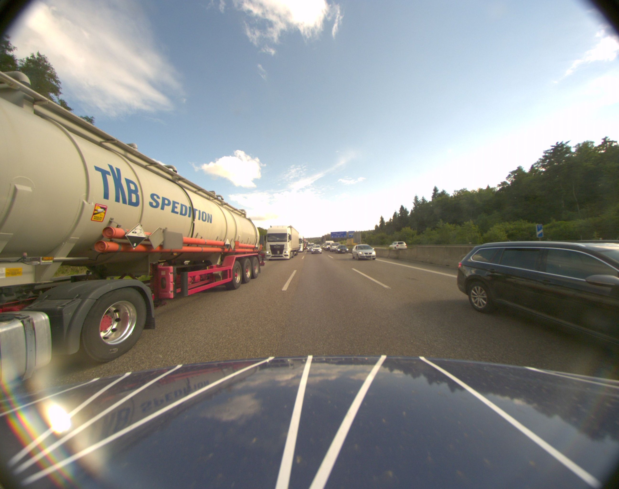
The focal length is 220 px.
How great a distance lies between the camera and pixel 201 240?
5984mm

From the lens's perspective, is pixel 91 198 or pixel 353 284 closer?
pixel 91 198

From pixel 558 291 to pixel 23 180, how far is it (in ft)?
21.2

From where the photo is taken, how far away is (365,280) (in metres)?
9.53

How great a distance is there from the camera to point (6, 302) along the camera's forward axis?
2.53 metres

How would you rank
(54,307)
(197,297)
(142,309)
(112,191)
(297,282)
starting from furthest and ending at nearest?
(297,282)
(197,297)
(142,309)
(112,191)
(54,307)

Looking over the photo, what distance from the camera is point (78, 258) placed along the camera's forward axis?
3.10 metres

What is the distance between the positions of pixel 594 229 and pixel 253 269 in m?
45.2

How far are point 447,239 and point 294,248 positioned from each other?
3826 cm

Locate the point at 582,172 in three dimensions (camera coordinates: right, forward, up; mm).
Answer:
(72516, 57925, 19956)

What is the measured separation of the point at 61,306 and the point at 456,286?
23.0 ft

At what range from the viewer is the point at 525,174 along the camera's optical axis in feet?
229

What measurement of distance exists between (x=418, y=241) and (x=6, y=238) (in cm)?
6529

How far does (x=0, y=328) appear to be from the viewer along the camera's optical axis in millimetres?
2459

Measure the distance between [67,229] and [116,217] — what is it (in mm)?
674

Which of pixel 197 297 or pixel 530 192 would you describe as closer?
pixel 197 297

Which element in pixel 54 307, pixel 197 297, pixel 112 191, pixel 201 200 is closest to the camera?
pixel 54 307

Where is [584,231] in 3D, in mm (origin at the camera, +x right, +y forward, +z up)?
(37764, 30035, 2201)

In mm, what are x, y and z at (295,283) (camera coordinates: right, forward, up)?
(-671, 9456, -1600)

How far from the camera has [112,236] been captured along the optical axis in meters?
3.37

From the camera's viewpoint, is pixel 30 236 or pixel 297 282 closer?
pixel 30 236

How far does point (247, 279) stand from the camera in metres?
9.39

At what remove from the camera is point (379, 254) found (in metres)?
25.1
